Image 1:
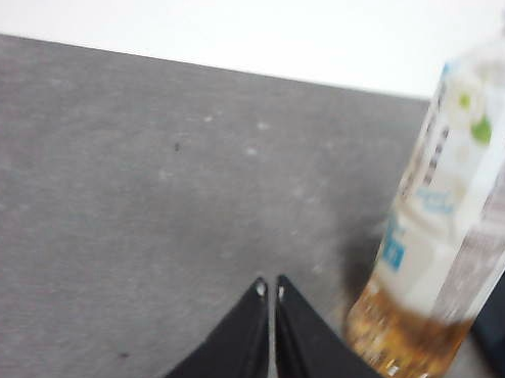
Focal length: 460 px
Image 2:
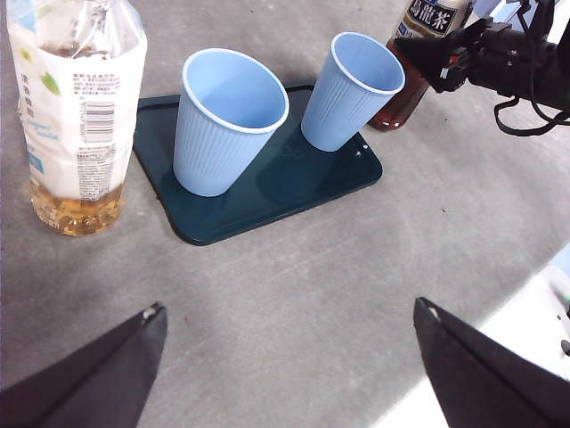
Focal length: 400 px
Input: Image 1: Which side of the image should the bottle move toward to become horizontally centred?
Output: left
